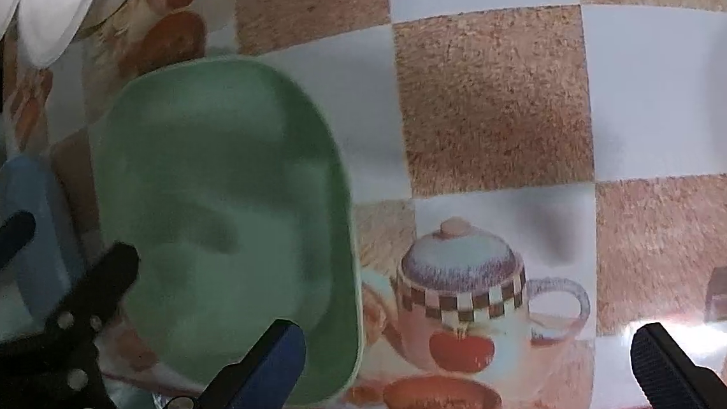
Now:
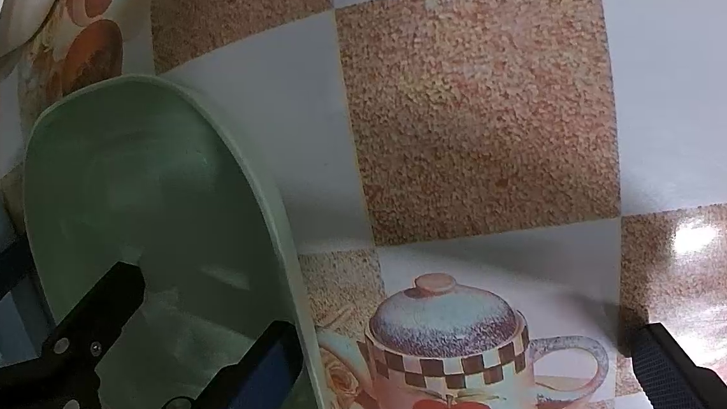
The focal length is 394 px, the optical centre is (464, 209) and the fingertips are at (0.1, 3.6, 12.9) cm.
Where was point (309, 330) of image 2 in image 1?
[357, 261]
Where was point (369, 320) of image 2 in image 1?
[402, 258]
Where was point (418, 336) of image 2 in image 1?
[439, 273]
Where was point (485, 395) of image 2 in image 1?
[489, 329]
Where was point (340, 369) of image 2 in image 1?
[373, 303]
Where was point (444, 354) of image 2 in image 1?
[458, 290]
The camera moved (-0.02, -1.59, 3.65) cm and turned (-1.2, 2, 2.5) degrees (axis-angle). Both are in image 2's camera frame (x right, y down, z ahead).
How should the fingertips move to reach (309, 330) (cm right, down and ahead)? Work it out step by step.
Match in image 1: (357, 261)
Lens distortion: too large to triangulate
Depth ≈ 9.9 cm
Right of the camera ≈ -4.3 cm
Down from the camera ≈ 3.3 cm
Offset = (right, down, depth) − fingertips = (-4.3, 3.3, 9.9) − (0.1, 3.6, 12.9) = (-4.4, -0.3, -3.0) cm
If I closed now, would that point be between the fingertips? maybe
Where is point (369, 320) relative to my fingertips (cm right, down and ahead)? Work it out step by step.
Match in image 1: (402, 258)
Lens distortion: small
Without the rotation = (402, 258) rotated by (1.2, -2, -2.5) degrees = (390, 253)
Disparity in y = 253 − 320 = -67 px
Pixels from centre = 253 − 209 = 44 px
Depth = (focal length × move down − pixels from centre × move ahead) / disparity = (394 × (-1.59) − 44 × 3.65) / (-67) = (-626.46 − 160.6) / (-67) = -787.06 / (-67) = 11.7 cm
Right of the camera ≈ -3.0 cm
Down from the camera ≈ 3.4 cm
Offset = (right, down, depth) − fingertips = (-3.0, 3.4, 11.7) − (0.1, 3.6, 12.9) = (-3.1, -0.2, -1.2) cm
If I closed now, would that point be between the fingertips? maybe
